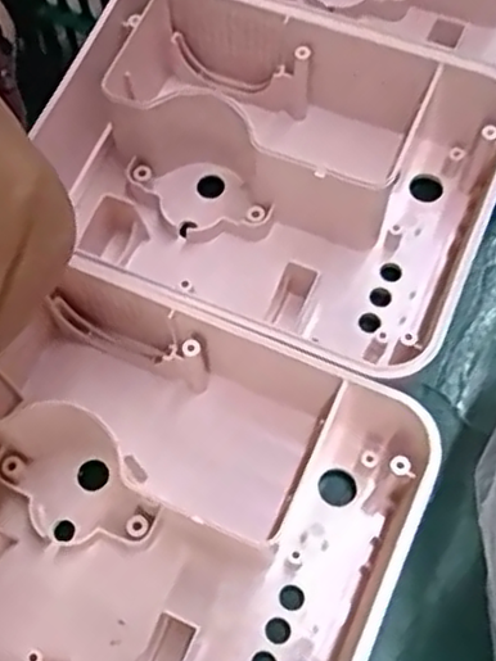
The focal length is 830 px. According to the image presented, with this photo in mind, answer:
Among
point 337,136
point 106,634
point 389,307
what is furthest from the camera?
point 337,136

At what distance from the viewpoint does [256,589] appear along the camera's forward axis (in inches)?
8.60

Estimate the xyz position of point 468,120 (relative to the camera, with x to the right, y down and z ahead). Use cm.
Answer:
(6.6, -6.3, 25.1)

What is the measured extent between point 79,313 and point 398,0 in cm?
15.3

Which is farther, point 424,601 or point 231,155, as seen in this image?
point 231,155

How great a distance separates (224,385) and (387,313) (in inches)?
2.10

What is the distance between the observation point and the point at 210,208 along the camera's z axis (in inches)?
10.38

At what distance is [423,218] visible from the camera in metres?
0.261

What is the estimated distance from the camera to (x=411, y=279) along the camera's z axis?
9.94 inches

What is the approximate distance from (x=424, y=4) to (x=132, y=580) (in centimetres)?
21.3

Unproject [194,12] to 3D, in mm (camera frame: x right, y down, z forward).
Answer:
(-17, -101, 263)

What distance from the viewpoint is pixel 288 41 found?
252 mm

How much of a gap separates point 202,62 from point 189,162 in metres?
0.035

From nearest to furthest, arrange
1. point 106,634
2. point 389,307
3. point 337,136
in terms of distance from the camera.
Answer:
point 106,634 → point 389,307 → point 337,136

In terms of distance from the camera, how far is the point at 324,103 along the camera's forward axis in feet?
0.888

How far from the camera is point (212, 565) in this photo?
0.222m

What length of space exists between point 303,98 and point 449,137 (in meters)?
0.048

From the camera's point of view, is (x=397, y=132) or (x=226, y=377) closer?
(x=226, y=377)

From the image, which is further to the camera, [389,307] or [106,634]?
[389,307]

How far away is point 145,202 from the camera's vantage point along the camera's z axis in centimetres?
25.7

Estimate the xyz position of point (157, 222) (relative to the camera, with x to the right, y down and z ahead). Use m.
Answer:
(-0.029, -0.034, 0.258)

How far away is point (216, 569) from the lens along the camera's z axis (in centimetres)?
22.1

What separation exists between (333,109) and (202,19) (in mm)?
51
